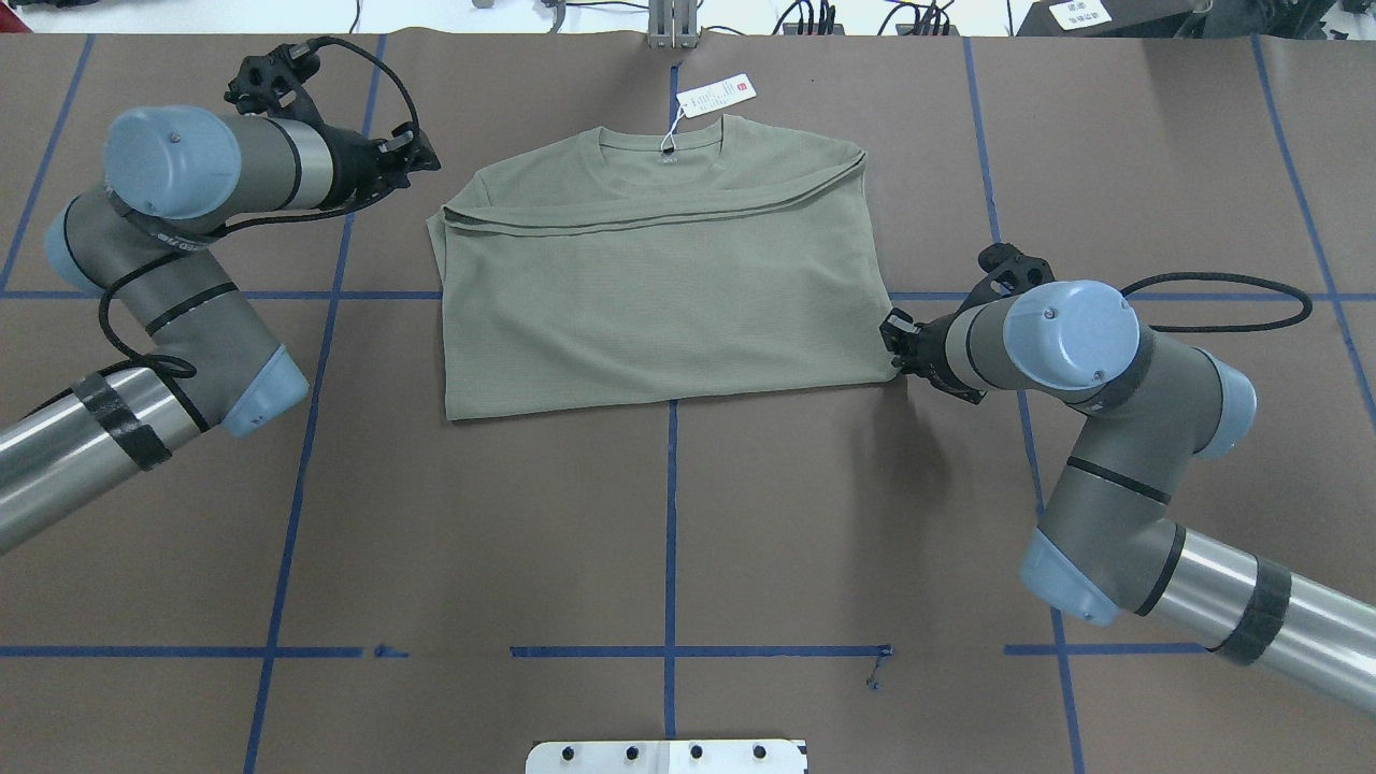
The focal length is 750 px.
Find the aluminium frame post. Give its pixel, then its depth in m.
(672, 24), 0.992 m
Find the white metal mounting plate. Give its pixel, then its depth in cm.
(729, 756), 70.9 cm
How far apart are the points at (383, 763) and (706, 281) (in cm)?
60.2
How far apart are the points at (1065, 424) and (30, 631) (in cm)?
111.0
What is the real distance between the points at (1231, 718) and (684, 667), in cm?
54.0
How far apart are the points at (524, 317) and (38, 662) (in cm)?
58.2
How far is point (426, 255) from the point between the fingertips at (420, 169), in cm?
12.0
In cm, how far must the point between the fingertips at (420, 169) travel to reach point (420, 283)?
13.8
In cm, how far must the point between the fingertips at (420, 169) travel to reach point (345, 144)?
16.7
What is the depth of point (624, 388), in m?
0.846
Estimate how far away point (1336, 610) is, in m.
0.502
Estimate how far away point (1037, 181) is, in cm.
96.4
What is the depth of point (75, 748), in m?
0.711
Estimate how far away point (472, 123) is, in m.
0.984
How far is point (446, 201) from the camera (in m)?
0.934
